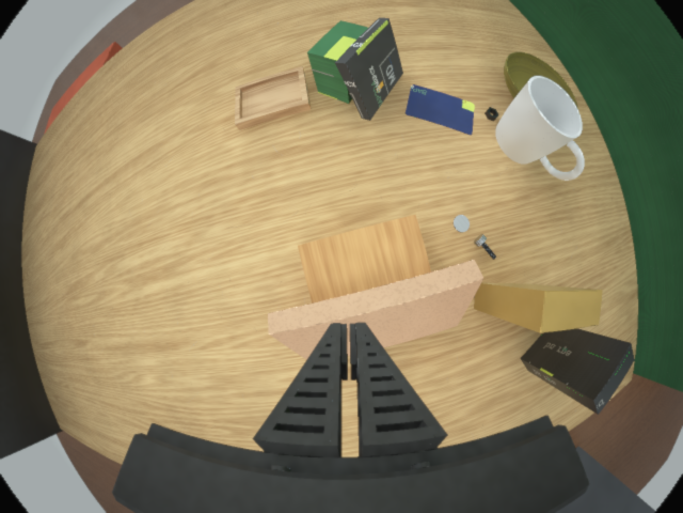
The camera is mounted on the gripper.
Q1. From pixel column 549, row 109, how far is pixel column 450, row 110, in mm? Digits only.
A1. 129

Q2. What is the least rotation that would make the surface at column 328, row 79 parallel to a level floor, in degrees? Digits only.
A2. 90

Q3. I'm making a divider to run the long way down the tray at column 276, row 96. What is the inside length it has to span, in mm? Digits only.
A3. 81

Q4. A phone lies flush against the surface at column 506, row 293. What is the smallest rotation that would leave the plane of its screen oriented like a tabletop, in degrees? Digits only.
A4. 90

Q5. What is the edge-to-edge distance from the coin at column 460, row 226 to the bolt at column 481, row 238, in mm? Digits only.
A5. 14

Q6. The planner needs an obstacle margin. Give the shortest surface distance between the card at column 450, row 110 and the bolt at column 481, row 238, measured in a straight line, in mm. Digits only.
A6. 122

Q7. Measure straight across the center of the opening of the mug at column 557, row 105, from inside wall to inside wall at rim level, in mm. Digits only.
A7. 70

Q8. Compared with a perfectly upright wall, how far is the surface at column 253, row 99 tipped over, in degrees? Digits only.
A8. 90

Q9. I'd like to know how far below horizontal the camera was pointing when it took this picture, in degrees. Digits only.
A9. 85

